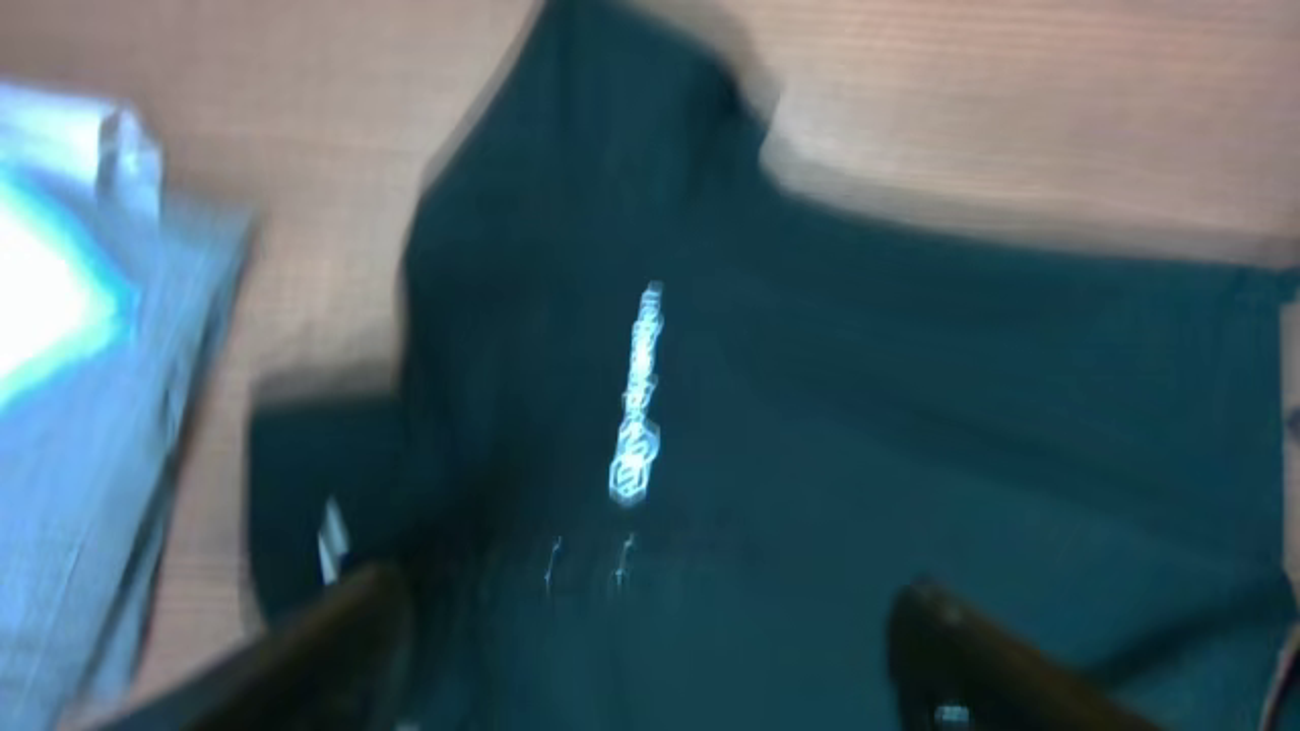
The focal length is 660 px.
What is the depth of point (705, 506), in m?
0.372
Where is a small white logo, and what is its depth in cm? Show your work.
Location: (638, 433)
Opposite edges: (626, 506), (662, 288)
Apparent span = sqrt((662 - 626)^2 + (506 - 288)^2) = 221 px
Actual span ≈ 12.2 cm
Distance from the camera = focal length * actual span / apparent span = 660 * 12.2 / 221 = 36.4 cm
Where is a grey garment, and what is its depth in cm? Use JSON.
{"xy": [92, 425], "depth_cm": 26.4}
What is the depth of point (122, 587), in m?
0.299
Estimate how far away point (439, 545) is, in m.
0.342
